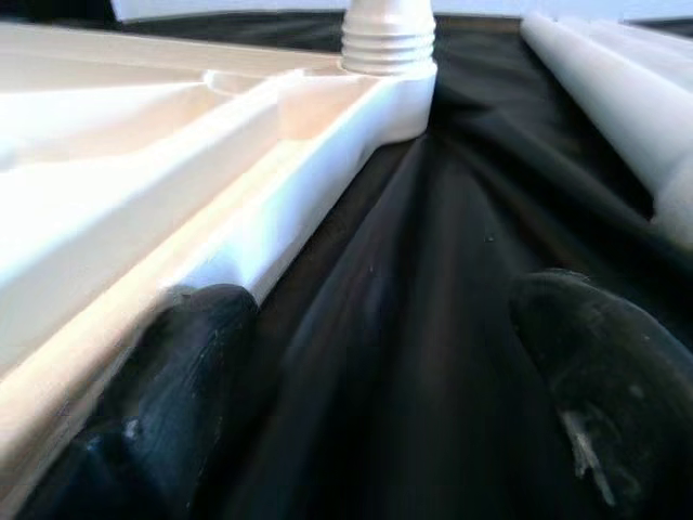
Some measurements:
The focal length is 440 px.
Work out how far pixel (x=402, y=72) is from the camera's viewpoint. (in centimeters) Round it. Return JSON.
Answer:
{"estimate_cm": 22}
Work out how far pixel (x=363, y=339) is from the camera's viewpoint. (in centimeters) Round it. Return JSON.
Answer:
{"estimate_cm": 12}
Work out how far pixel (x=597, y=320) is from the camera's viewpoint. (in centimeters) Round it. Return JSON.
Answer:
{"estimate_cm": 7}
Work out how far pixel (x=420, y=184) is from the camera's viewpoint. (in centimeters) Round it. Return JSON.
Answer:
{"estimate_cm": 20}
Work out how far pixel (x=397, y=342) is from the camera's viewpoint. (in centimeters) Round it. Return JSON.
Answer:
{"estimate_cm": 12}
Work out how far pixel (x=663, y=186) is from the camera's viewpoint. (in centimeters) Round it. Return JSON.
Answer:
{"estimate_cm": 15}
